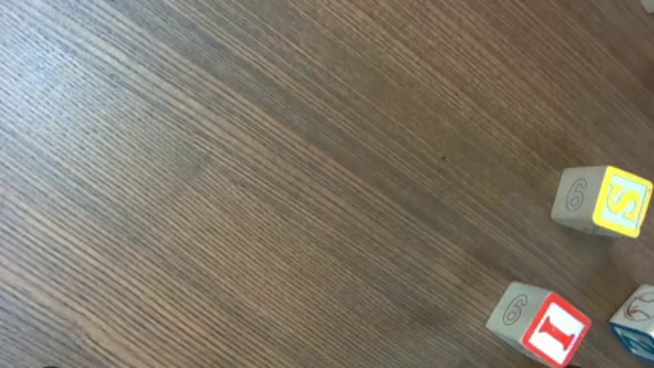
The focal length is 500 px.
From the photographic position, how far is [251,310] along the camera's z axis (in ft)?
0.756

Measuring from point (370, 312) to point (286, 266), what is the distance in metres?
0.049

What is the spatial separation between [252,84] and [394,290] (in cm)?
12.2

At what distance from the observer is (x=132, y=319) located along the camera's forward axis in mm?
217

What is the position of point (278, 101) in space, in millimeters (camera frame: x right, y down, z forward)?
(-23, -39, 238)

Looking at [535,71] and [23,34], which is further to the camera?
[535,71]

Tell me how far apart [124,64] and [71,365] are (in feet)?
0.444

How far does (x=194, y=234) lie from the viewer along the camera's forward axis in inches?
8.89

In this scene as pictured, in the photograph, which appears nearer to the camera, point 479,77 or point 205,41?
point 205,41

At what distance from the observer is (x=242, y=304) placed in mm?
229

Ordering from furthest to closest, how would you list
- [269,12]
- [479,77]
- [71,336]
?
1. [479,77]
2. [269,12]
3. [71,336]

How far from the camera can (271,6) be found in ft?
0.785

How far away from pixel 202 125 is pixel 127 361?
0.112 m

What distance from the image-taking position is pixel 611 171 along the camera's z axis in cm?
24.5

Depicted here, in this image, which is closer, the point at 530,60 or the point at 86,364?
the point at 86,364

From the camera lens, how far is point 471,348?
0.845 ft

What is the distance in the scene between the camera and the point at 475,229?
0.261 meters

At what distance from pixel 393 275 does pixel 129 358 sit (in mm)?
131

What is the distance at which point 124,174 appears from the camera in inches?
8.65

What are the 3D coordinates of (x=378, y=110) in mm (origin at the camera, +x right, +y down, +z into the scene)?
(25, -36, 250)

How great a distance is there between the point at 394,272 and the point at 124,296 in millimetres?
129

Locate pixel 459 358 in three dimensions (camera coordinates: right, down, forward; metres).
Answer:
(0.069, 0.091, 0.256)

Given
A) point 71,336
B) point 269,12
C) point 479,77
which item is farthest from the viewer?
point 479,77
